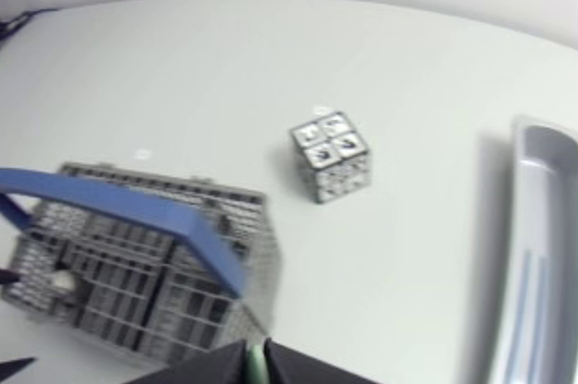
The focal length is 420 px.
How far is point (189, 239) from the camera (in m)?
0.214
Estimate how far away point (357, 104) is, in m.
0.491
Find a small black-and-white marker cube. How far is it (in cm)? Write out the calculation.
Position in the image: (333, 148)
Edges: (318, 121), (346, 193)
Size in pixels = sqrt((346 - 318)^2 + (193 - 121)^2) = 77 px
Actual size: about 7.9 cm
Distance from the camera = focal length * actual size / size in pixels = 420 * 7.9 / 77 = 43.1 cm
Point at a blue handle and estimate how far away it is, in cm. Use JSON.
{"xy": [152, 213], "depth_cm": 21.5}
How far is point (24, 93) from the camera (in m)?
0.659
